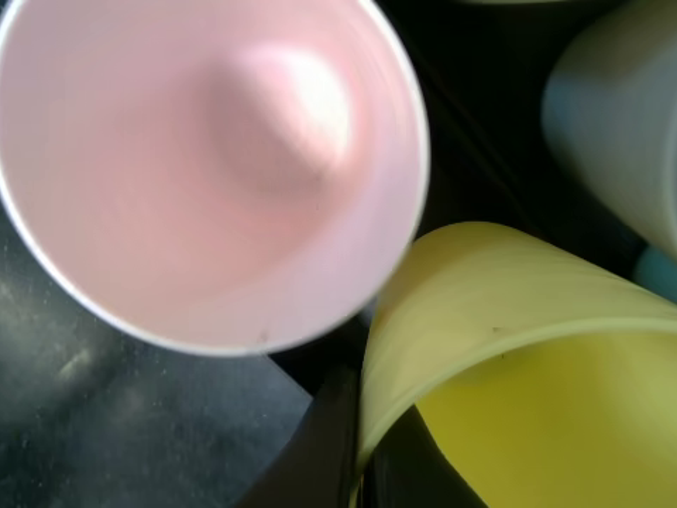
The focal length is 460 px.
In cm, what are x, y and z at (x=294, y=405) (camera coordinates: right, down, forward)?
(-2.0, 6.7, 20.3)

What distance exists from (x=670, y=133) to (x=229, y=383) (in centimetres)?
17.7

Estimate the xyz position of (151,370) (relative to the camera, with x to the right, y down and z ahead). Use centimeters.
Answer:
(-8.1, 5.0, 19.7)

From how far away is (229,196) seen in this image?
0.137 metres

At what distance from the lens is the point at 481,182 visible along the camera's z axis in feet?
0.538

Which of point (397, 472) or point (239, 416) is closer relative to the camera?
point (397, 472)

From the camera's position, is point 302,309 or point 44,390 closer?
point 302,309

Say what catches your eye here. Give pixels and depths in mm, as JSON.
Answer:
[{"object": "pink cup", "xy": [208, 155], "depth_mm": 136}]

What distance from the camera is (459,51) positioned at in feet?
0.492

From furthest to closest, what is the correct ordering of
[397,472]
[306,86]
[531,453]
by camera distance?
1. [306,86]
2. [531,453]
3. [397,472]

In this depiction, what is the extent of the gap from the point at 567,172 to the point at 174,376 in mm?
175

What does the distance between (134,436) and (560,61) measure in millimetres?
230

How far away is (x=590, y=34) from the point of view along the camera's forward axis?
13.6 cm

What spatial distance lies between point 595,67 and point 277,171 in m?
0.095

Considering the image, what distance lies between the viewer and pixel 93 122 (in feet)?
0.322

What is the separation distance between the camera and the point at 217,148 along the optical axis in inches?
5.51

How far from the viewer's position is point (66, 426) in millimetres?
208

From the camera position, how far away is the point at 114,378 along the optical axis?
0.652 ft
